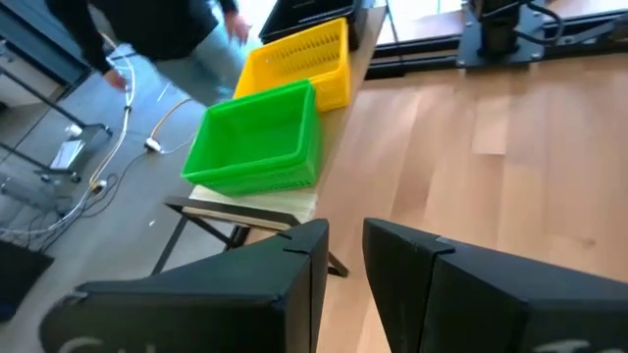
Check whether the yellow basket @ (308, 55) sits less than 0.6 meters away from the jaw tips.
Yes.

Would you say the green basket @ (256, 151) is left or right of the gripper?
Hmm, left.

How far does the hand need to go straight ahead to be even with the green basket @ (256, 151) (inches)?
Roughly 12.4 inches.

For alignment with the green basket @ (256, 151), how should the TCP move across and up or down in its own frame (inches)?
In the gripper frame, pointing the fingers straight at the green basket @ (256, 151) calls for a shift of 3.6 inches to the left and 2.2 inches down.

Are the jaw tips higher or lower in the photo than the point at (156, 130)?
In the photo, the jaw tips appear lower than the point at (156, 130).

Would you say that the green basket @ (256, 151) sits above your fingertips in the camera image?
Yes.

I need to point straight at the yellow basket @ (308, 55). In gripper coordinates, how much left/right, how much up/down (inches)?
It's 0.9 inches to the left and 2.6 inches up in the gripper's frame.

